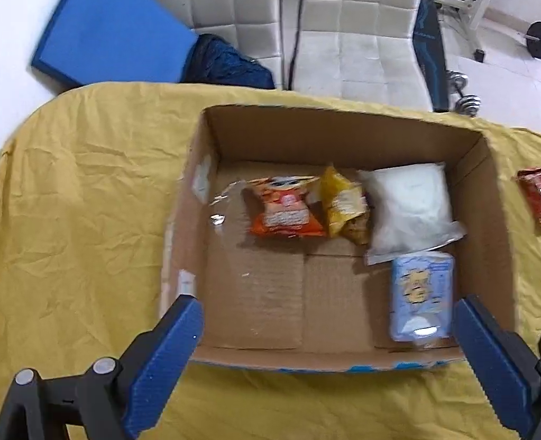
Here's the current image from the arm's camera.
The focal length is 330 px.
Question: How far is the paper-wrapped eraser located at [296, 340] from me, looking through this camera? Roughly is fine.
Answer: I can't see the paper-wrapped eraser here.

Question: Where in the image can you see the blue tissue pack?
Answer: [421, 294]

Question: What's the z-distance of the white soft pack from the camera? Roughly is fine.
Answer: It's 33 centimetres away.

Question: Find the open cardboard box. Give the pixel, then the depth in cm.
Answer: [498, 215], 29 centimetres

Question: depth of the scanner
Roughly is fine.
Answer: This photo doesn't show any scanner.

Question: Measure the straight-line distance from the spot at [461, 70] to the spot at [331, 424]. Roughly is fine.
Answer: About 183 centimetres apart.

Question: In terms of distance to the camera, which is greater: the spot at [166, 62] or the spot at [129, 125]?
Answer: The spot at [166, 62] is farther.

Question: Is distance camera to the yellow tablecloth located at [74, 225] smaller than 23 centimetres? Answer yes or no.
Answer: No

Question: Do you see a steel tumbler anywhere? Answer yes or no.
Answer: No

